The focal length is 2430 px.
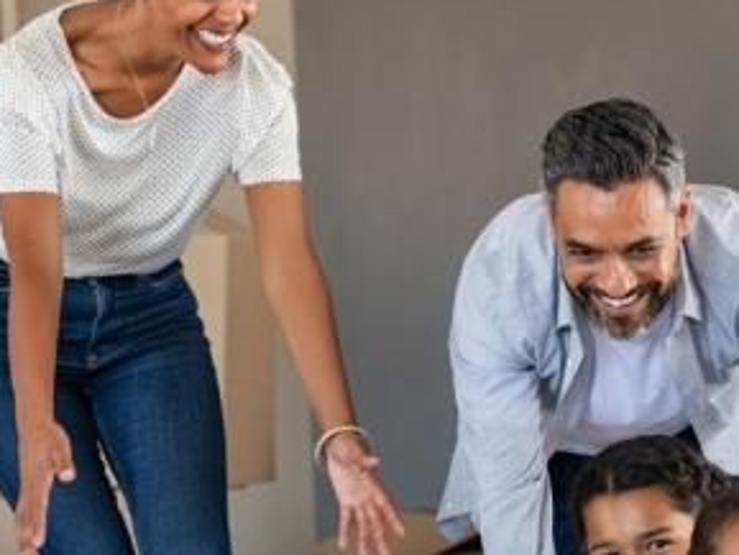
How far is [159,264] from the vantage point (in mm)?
2748

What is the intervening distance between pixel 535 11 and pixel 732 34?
0.55 metres

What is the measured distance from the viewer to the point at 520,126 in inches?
194

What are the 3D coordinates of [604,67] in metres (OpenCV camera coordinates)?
(0.46, -0.41, 4.73)

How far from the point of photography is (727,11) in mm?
4485

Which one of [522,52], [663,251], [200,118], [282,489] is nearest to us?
[663,251]

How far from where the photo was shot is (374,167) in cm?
534

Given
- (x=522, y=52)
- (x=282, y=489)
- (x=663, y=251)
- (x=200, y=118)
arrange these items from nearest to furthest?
(x=663, y=251) < (x=200, y=118) < (x=522, y=52) < (x=282, y=489)

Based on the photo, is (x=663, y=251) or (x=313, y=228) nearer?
(x=663, y=251)

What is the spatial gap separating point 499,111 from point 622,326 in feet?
8.74

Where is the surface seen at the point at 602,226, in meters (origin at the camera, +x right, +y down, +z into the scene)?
(0.22, -0.05, 2.25)

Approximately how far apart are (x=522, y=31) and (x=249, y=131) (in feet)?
7.45

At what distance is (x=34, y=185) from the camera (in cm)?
254

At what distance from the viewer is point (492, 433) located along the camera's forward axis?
2.42m

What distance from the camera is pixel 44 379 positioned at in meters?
2.49

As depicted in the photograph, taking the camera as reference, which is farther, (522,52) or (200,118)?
(522,52)

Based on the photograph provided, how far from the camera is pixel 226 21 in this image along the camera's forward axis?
2508 mm

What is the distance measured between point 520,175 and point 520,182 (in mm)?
17

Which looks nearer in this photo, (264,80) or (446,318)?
(264,80)

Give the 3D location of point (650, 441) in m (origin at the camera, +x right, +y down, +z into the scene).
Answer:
(0.28, 0.16, 2.43)

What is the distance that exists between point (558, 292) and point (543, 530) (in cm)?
24

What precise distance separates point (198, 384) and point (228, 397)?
161 cm

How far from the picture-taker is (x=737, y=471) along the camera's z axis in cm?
259
